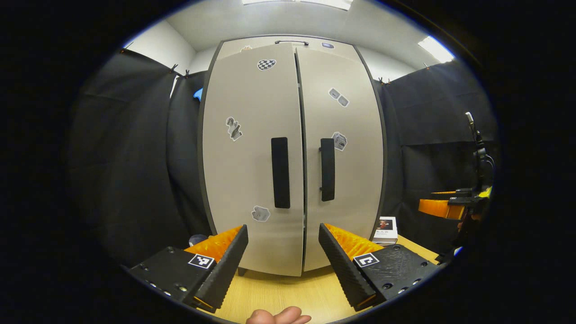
(1) The point at (178,226) is it farther from camera than the point at (276,107)? True or false?
Solution: true
(2) Distance, the long black vertical handle seen at (280,172) to the point at (285,100)? I need it in cm. Tell me briefly.
Solution: Approximately 16.7 cm.
(3) What's the z-distance of the point at (200,147) from the camera? I need it in cm. Tell me briefly.
Solution: Somewhere near 29.1 cm.
(4) Say the depth of the point at (363,104). I need it in cm. Tell me briefly.
Solution: Somewhere near 29.8 cm.
